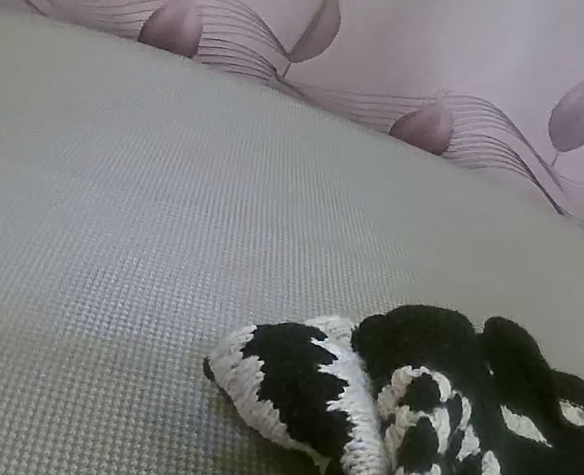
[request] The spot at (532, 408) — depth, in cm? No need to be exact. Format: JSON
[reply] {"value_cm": 26}
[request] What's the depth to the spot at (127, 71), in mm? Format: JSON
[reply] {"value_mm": 419}
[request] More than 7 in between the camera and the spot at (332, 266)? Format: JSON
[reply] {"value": true}
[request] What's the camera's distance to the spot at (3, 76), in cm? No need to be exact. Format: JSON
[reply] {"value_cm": 35}
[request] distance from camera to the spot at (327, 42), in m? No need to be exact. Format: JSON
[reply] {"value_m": 0.51}
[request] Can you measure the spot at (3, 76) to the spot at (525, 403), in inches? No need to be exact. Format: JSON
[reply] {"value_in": 14}
